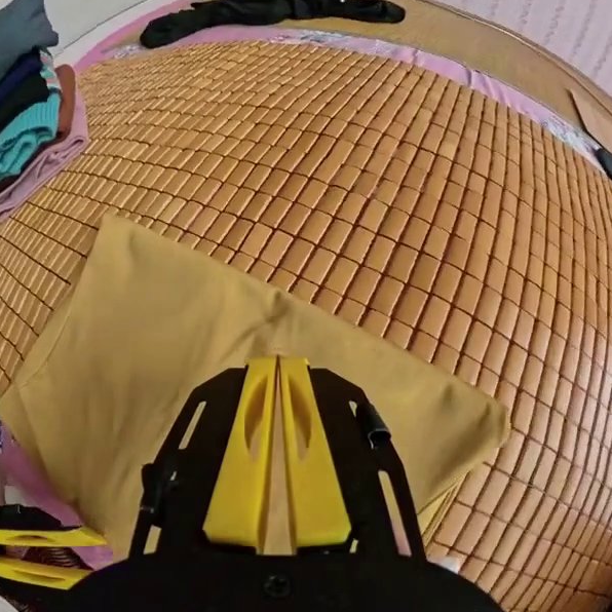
closest to cam between point (436,296) and point (464,464)?
[A] point (436,296)
[B] point (464,464)
Answer:
B
How far away does point (225,354) sit from the point where this was shot?
[A] 8.1 in
[B] 16.0 in
Answer:
A
Work out how far point (328,306) is from the camera's viewpoint.
[A] 8.7 in
[B] 19.0 in
Answer:
A
What is the distance between point (225,354) and point (464,464), measured point to point?
[A] 7.6 in
[B] 16.6 in
Answer:
A
I'd like the distance from the camera to point (509,239).
[A] 9.5 in
[B] 2.8 in
[C] 6.3 in
[D] 4.2 in
Answer:
A
